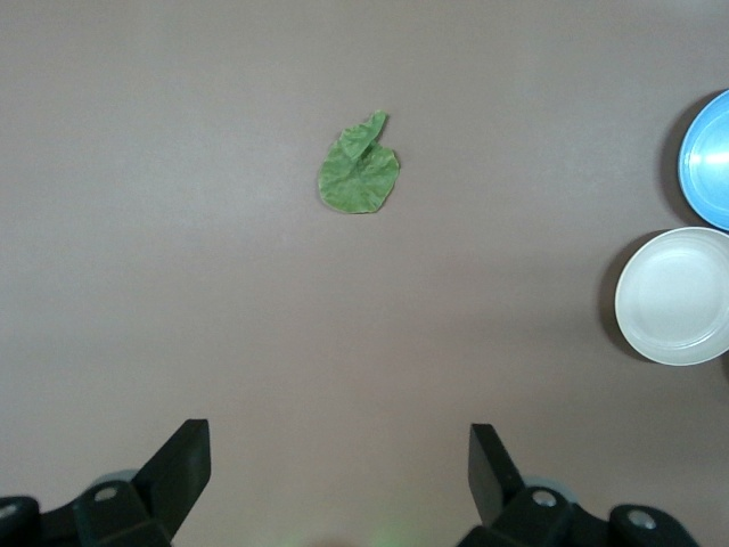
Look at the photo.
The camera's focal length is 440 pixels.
direct distance the beige plate at (676, 295)–pixel (643, 343):
8.3 cm.
sensor-to-blue plate at (707, 161) distance:
60.5 cm.
range to pixel (643, 343):
63.3 cm.
pixel (55, 113)–the lettuce at (359, 172) distance:
44.9 cm.
